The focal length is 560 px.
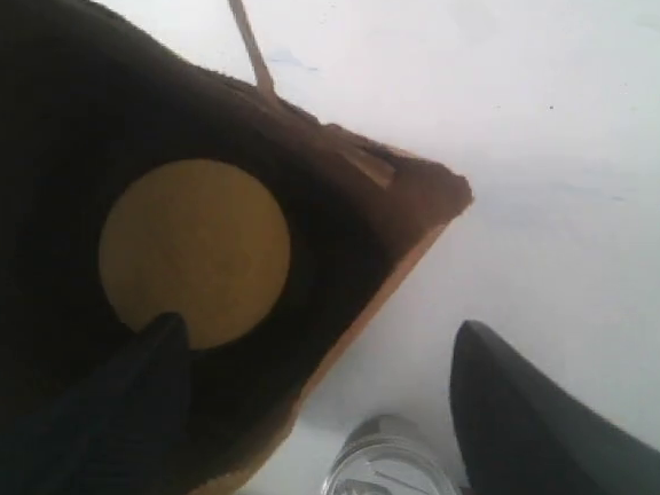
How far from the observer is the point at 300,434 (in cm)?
41.5

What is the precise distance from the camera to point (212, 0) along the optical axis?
0.518 meters

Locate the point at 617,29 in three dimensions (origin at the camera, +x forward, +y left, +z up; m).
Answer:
(0.459, -0.234, 0.178)

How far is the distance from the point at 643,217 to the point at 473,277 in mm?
131

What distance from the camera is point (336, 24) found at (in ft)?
1.626

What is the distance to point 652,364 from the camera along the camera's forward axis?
0.395 metres

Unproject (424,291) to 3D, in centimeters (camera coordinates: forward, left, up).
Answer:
(42.8, -7.1, -3.3)

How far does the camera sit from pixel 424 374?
0.414m

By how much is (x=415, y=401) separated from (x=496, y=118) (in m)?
0.231

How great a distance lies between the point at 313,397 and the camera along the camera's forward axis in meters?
0.421

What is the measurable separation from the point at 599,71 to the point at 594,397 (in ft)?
0.827

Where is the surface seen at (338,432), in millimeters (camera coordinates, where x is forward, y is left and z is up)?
(412, -6, -132)

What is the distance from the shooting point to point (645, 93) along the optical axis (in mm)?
442

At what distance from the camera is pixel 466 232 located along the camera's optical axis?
0.435 meters

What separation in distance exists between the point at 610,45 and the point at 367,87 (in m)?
0.198

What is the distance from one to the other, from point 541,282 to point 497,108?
14.5 cm

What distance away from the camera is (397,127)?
1.525 ft

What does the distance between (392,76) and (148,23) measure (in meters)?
0.235
